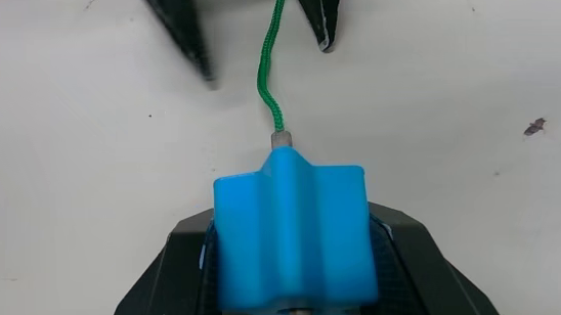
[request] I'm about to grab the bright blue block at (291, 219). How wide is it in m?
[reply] Approximately 0.03 m.
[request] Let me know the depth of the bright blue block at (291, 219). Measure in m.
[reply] Approximately 0.07 m.
